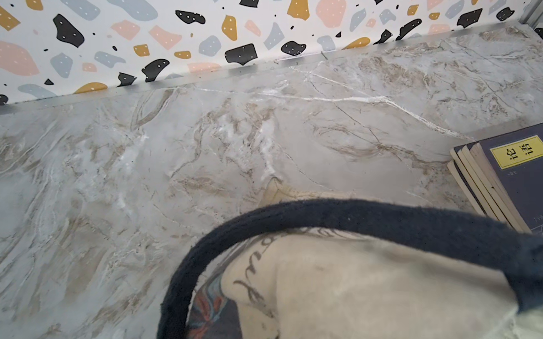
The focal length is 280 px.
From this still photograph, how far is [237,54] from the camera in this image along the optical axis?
53.4 cm

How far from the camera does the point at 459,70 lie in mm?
518

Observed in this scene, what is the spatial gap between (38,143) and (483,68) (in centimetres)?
76.0

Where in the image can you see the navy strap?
[336,216]

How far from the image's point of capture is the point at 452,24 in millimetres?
598

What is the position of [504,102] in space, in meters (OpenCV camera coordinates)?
(0.420, -0.113, 0.476)

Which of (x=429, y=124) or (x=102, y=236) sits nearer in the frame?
(x=102, y=236)

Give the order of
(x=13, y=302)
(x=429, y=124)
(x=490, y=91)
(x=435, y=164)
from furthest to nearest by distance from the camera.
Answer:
(x=490, y=91) → (x=429, y=124) → (x=435, y=164) → (x=13, y=302)

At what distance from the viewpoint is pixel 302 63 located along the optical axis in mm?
533

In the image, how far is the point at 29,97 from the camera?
1.635 feet

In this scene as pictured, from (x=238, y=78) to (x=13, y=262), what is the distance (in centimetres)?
38.1

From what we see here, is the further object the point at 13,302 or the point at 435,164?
the point at 435,164

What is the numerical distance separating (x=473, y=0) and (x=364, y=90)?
32.3 centimetres

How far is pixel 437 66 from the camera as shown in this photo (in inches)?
20.58

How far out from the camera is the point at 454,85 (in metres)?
0.497

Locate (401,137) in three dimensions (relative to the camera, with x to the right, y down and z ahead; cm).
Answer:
(21.2, -4.7, 43.9)

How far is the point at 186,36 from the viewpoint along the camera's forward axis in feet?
1.597

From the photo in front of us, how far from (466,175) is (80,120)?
58.1 cm
